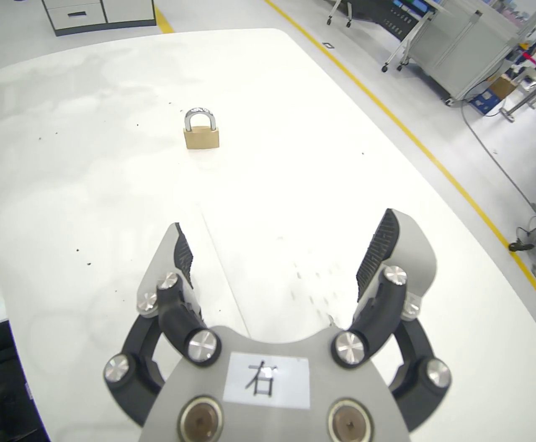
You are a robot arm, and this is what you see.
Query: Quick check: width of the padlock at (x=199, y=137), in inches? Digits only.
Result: 1.7
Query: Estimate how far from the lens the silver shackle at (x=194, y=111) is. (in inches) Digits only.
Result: 9.4
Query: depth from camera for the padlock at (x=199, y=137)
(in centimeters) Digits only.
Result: 26.6
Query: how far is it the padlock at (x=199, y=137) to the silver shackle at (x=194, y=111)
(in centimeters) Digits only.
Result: 3.5
